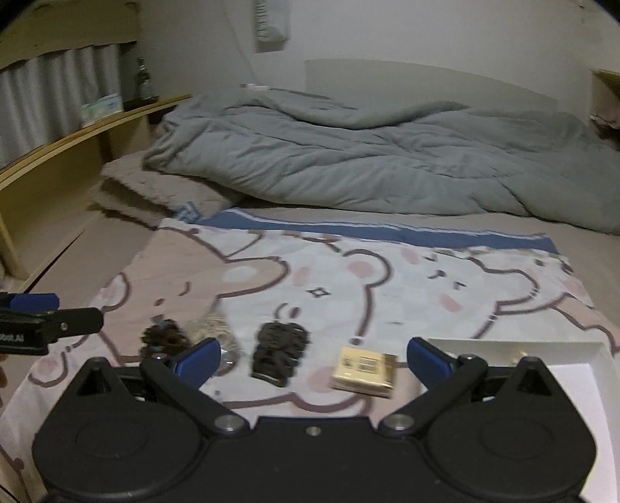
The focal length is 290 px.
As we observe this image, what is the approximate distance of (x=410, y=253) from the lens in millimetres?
539

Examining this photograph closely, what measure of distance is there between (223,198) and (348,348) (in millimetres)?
590

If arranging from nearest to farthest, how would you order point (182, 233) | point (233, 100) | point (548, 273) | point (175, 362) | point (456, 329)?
1. point (175, 362)
2. point (456, 329)
3. point (548, 273)
4. point (182, 233)
5. point (233, 100)

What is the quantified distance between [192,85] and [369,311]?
1.335 metres

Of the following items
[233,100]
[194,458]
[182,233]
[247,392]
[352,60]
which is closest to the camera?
[194,458]

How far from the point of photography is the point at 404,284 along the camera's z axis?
47.9 cm

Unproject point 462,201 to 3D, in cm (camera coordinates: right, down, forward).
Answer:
(38.7, -18.1, 68.6)

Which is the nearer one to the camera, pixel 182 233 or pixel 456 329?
pixel 456 329

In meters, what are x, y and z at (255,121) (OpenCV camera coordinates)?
(-0.195, -0.469, 0.820)

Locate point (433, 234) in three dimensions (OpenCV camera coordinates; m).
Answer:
(0.260, -0.077, 0.608)

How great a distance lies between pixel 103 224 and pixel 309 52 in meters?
1.019

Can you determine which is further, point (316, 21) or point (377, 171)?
point (316, 21)

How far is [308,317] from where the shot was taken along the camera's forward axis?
0.431 meters

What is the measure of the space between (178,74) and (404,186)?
1.215m

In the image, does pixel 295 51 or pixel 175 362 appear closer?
pixel 175 362

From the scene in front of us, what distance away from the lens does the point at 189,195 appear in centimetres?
69.7

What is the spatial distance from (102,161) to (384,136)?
114.5 centimetres

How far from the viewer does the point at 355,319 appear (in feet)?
1.390

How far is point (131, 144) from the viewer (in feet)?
3.027

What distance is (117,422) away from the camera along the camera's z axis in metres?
0.046

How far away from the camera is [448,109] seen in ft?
2.912

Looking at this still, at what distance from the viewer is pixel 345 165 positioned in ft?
2.411

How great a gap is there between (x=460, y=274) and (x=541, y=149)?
749mm
